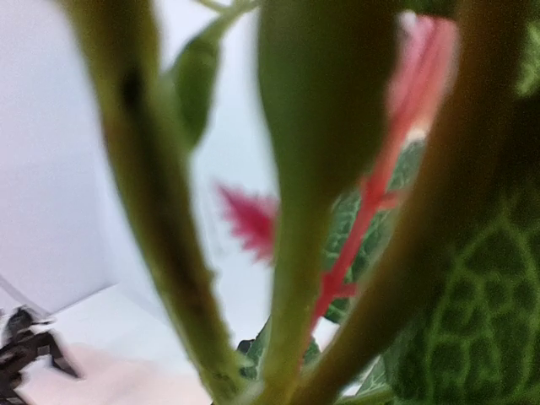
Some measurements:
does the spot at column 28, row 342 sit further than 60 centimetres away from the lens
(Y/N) N
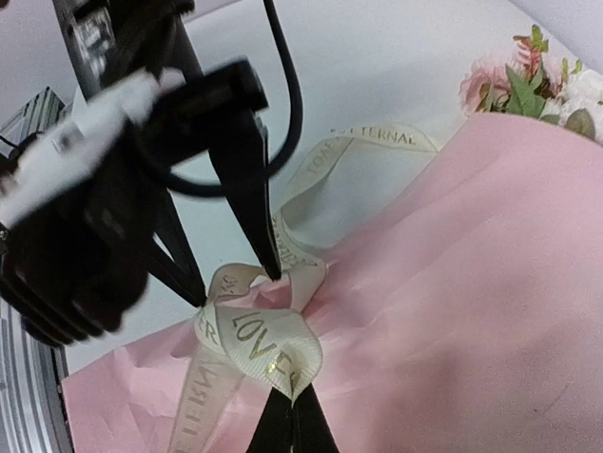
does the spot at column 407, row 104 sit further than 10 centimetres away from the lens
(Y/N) Y
